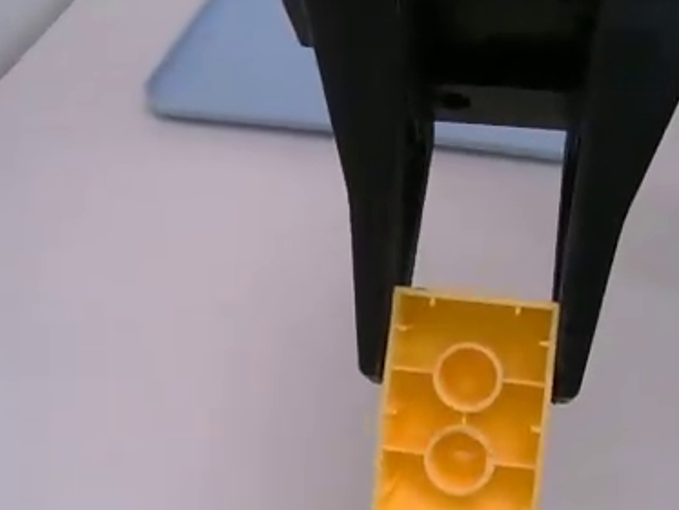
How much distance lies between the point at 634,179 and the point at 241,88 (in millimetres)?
537

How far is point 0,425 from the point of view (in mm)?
411

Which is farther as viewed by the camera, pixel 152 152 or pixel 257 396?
pixel 152 152

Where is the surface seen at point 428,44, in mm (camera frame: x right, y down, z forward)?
(19, -43, 150)

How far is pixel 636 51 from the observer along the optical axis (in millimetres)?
118

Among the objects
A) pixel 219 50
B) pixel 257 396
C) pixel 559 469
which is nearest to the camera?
pixel 559 469

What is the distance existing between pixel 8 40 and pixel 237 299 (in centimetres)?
39.5

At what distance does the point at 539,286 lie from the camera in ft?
1.481

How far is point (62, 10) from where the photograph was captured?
0.767 m

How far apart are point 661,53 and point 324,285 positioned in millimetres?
359

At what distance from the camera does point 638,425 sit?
0.377m

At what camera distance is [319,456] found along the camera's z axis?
380 millimetres

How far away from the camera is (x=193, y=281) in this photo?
18.77 inches

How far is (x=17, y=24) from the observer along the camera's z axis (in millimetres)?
704

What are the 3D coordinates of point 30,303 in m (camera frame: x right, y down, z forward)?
(-0.197, 0.032, 0.474)

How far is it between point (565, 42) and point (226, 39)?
1.886 ft

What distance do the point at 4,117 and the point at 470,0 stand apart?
0.568 metres

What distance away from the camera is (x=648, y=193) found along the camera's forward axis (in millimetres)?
508

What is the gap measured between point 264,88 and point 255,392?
30.4cm

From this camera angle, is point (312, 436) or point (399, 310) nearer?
point (399, 310)

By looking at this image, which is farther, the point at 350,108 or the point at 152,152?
the point at 152,152

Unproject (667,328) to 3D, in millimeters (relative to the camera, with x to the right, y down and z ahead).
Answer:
(204, 45, 421)

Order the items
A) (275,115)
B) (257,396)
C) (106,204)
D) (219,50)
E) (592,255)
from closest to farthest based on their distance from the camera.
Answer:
(592,255), (257,396), (106,204), (275,115), (219,50)
